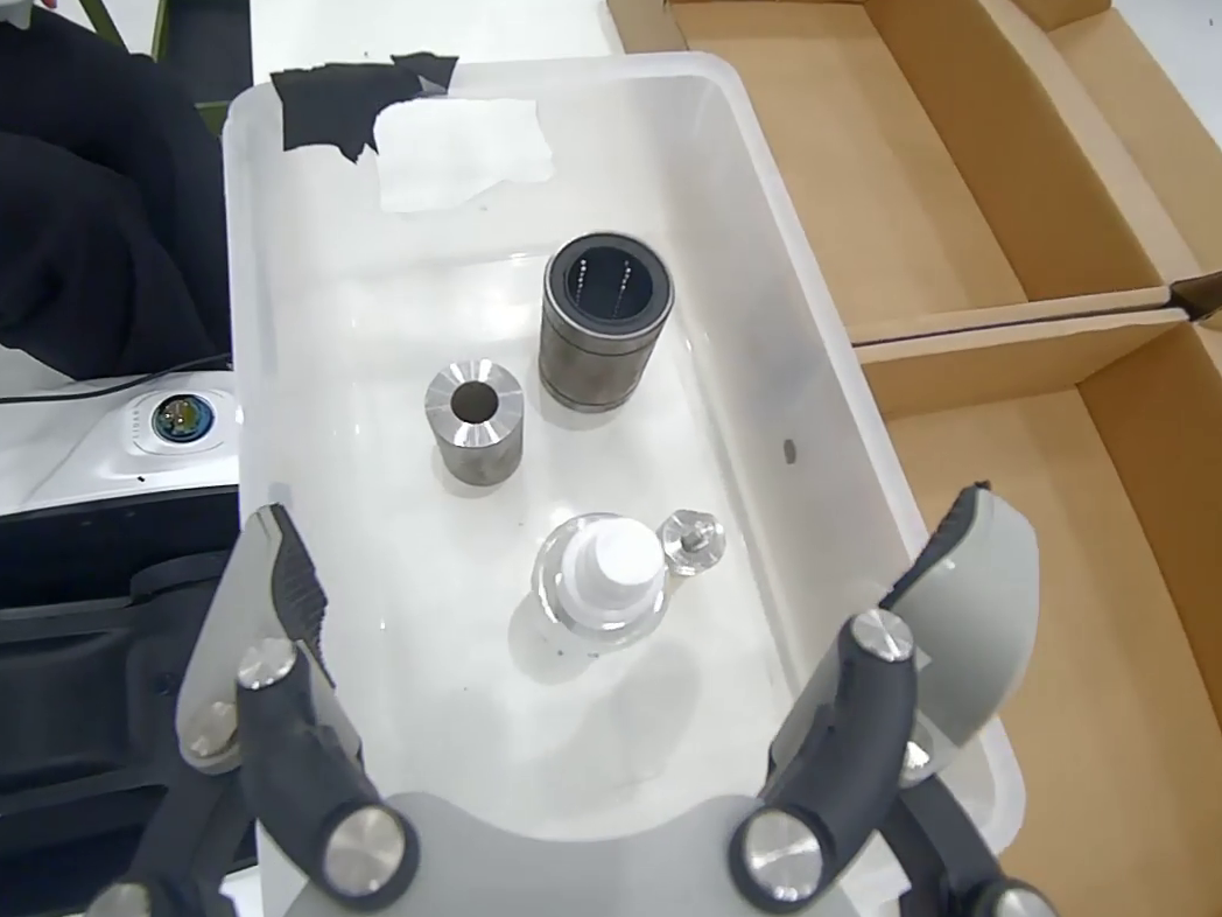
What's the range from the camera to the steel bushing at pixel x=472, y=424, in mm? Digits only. 231
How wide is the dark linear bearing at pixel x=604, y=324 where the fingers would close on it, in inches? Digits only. 1.8
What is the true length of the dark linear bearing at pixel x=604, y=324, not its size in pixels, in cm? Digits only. 7.9
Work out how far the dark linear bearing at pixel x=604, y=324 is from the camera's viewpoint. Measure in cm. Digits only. 21.1
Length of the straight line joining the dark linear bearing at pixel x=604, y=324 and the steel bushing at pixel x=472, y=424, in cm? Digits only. 6.8
